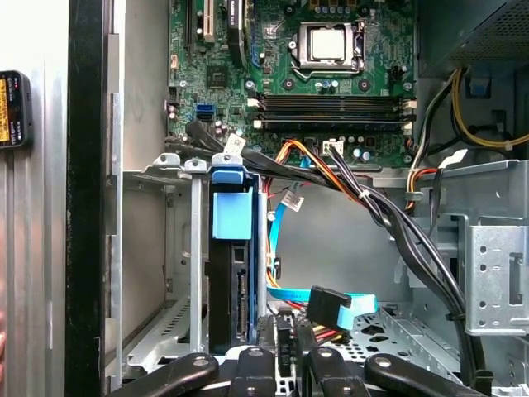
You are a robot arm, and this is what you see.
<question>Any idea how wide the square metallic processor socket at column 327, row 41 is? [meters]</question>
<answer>about 0.032 meters</answer>
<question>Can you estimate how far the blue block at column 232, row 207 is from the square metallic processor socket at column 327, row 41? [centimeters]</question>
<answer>about 22.4 centimeters</answer>
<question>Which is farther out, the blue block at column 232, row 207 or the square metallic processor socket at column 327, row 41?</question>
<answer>the square metallic processor socket</answer>
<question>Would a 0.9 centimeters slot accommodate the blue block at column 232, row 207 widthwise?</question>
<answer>no</answer>
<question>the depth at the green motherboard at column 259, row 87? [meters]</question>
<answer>about 0.324 meters</answer>
